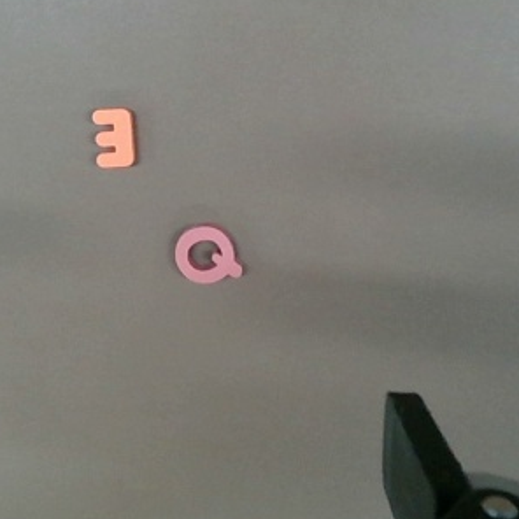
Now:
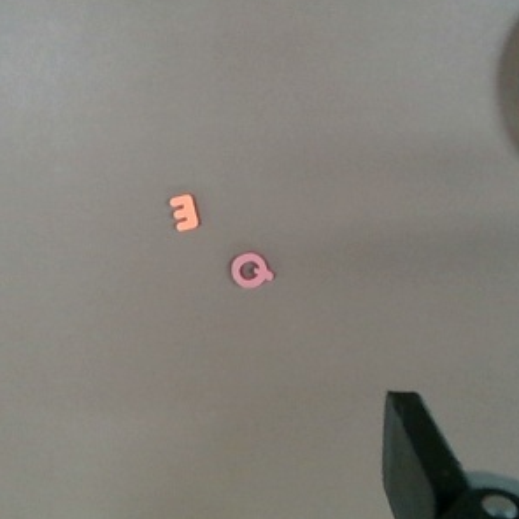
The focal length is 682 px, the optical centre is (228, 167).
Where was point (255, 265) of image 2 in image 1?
[215, 249]
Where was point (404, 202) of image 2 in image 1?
[485, 194]
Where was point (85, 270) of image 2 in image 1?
out of view
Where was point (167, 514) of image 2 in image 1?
out of view
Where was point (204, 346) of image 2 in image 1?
[110, 358]
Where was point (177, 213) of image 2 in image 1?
[103, 136]
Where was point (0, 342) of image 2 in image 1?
out of view
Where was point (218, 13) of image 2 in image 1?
out of view
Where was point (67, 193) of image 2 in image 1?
out of view
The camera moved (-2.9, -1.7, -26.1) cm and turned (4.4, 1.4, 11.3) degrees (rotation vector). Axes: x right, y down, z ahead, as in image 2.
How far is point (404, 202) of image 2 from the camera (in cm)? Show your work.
Same point in image 1: (485, 194)
Lens distortion: small
With the camera's turn undone = (485, 194) rotated by (-4.4, -1.4, -11.3) degrees = (472, 197)
Disparity in x = 472 − 404 = 68 px
Pixels from centre = 472 − 228 = 244 px
Depth = (focal length × move right − pixels from centre × move ahead) ÷ disparity = (682 × (-2.9) − 244 × (-26.1)) ÷ 68 = (-1977.8 − (-6368.4)) ÷ 68 = 4390.6 ÷ 68 = 64.6 cm
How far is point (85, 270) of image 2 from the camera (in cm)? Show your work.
Same point in image 1: out of view, so can't triangulate
Depth by eye ≈ 63.4 cm
